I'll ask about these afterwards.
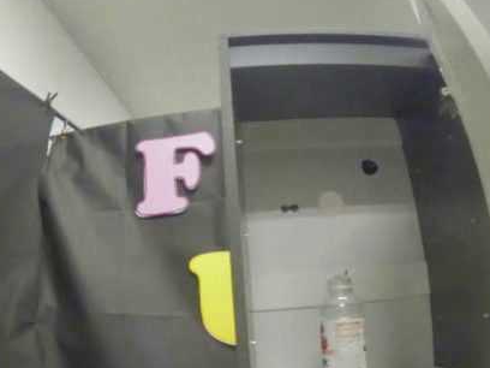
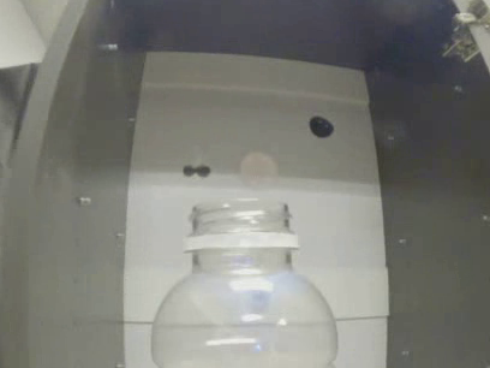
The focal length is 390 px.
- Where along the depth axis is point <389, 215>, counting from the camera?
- about 541 millimeters
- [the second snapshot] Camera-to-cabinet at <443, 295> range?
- about 386 millimeters
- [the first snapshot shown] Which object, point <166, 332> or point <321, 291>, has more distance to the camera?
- point <166, 332>
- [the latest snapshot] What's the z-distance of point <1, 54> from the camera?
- about 1988 millimeters
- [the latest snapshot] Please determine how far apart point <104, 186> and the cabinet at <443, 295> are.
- about 394 millimeters
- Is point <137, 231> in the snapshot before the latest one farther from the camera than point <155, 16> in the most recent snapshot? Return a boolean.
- true
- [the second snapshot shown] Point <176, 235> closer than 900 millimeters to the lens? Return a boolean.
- true
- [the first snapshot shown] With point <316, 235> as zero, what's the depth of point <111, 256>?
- about 402 millimeters
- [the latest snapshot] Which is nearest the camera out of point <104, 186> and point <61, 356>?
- point <61, 356>
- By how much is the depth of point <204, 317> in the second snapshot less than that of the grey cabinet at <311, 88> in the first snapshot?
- 650 millimeters
